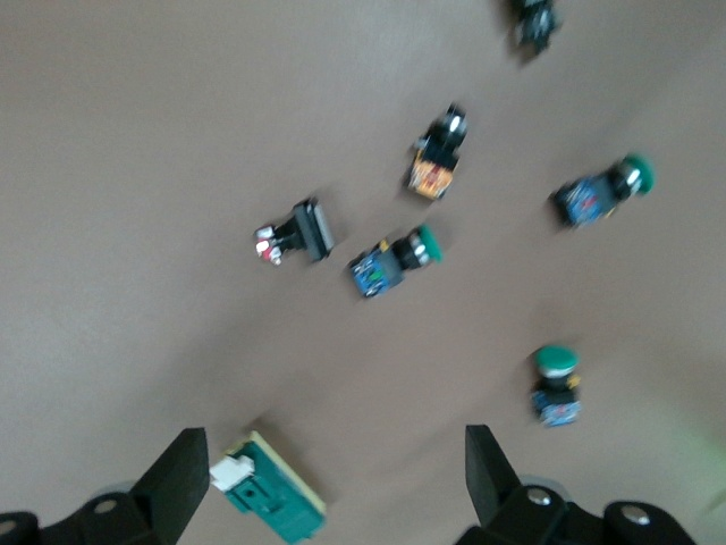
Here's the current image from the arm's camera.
| depth to point 639,430 (centimeters) | 48.6 |
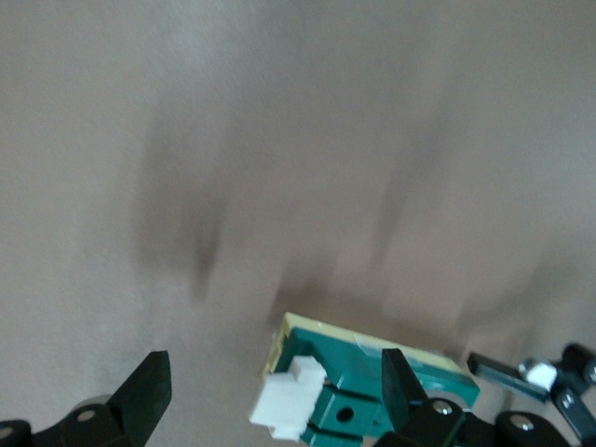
| depth to point 533,300 (centimeters) | 23.6 |
